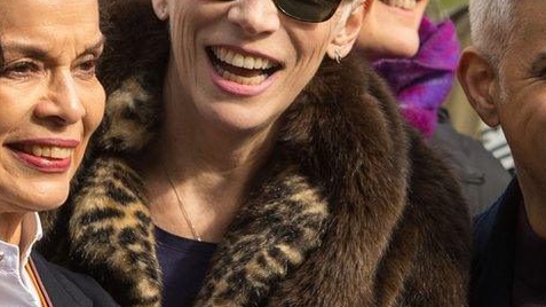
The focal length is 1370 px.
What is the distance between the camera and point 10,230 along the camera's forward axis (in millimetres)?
2609

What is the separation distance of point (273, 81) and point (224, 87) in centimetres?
12

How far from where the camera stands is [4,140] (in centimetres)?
249

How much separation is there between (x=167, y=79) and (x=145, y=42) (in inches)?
4.2

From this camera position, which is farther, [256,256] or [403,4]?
[403,4]

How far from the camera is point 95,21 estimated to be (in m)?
2.62

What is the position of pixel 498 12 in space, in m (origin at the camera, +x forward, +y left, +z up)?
(3.03, -0.50, 0.31)

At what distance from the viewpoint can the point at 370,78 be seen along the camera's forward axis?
3.46m

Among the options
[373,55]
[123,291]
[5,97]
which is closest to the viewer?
[5,97]

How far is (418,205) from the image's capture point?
324 centimetres

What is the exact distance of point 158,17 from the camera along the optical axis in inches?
134

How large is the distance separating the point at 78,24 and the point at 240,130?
772 mm

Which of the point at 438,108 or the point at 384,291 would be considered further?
the point at 438,108

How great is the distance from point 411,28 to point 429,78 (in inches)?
7.1

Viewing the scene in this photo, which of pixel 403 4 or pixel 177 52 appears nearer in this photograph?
pixel 177 52

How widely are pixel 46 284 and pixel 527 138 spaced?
1078mm

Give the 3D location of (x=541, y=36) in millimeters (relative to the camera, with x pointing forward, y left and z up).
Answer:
(2917, -574, 250)

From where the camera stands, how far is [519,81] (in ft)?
9.74

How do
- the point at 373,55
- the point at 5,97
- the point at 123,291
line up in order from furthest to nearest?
the point at 373,55
the point at 123,291
the point at 5,97

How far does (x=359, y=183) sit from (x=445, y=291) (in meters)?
0.32

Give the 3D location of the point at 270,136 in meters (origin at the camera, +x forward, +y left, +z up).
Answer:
(3.40, 0.01, 0.04)

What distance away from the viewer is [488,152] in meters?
4.32

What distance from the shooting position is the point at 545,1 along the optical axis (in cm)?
291
